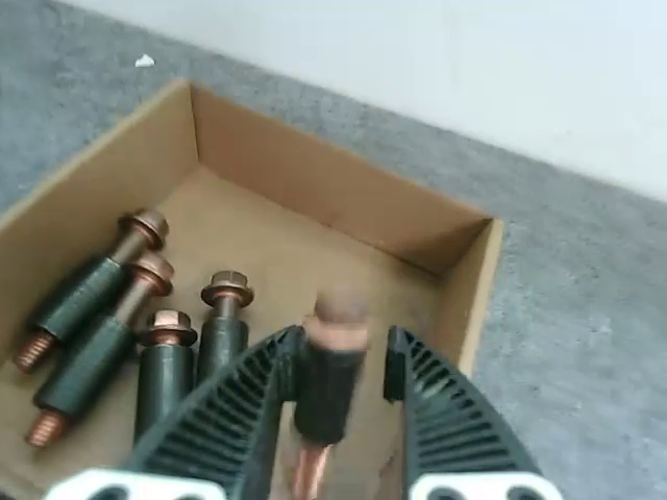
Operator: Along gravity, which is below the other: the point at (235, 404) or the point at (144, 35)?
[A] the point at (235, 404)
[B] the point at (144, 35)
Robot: [B] the point at (144, 35)
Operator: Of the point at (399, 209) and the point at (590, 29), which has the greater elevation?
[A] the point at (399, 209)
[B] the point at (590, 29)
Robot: [B] the point at (590, 29)
